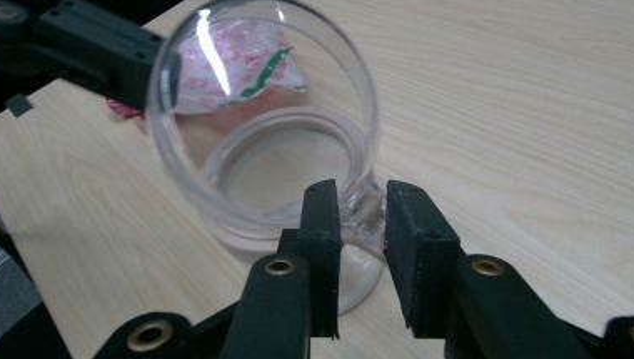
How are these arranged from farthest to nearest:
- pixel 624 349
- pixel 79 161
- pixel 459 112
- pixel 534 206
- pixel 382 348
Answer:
pixel 79 161 > pixel 459 112 > pixel 534 206 > pixel 382 348 > pixel 624 349

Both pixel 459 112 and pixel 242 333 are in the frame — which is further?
pixel 459 112

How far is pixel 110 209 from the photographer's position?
0.299 m

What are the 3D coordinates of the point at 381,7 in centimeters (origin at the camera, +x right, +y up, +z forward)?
(7.1, 18.9, 39.8)

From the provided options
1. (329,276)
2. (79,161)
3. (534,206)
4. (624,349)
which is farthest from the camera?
(79,161)

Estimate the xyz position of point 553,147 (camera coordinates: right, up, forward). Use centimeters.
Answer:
(16.4, 2.2, 24.5)

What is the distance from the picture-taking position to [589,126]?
0.249 metres

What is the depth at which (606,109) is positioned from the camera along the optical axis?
0.255 m

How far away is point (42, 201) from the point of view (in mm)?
323

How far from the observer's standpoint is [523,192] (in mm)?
229

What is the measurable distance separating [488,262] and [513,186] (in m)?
0.189

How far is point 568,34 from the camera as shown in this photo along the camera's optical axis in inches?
12.26

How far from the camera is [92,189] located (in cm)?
31.8

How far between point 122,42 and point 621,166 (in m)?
0.283

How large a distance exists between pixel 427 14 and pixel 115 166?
1.108 feet

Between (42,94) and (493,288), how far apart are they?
527 millimetres

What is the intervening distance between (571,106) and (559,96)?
0.013m

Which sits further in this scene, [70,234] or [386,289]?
[70,234]

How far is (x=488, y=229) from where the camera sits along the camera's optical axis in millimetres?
220

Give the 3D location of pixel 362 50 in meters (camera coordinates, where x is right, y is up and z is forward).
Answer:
(0.045, 0.126, 0.356)

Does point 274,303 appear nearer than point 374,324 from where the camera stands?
Yes

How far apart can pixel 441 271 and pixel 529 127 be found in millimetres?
234

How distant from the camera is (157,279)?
0.249m
